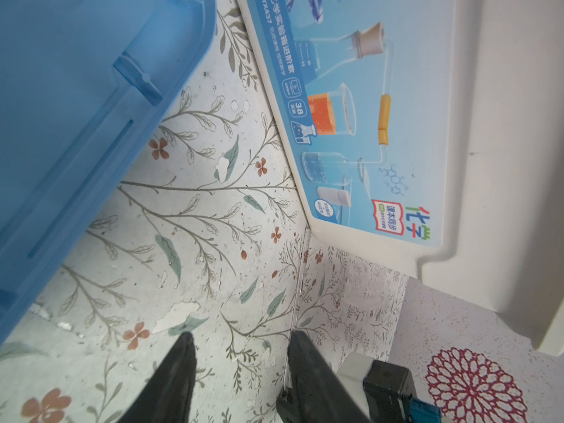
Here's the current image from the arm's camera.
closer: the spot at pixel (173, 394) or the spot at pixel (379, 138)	The spot at pixel (173, 394).
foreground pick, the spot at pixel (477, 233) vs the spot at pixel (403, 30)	The spot at pixel (403, 30).
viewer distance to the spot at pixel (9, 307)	7.6 centimetres.
